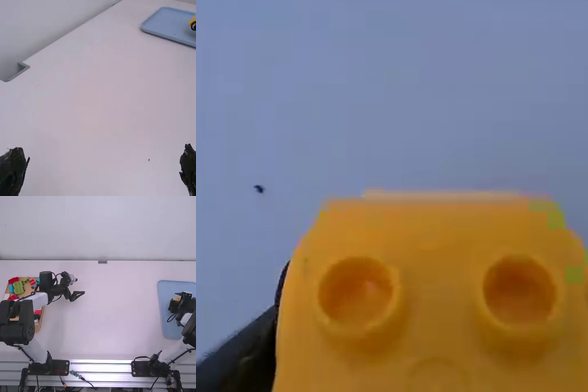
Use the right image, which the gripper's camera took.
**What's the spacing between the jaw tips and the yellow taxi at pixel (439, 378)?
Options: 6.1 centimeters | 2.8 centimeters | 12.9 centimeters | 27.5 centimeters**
2.8 centimeters

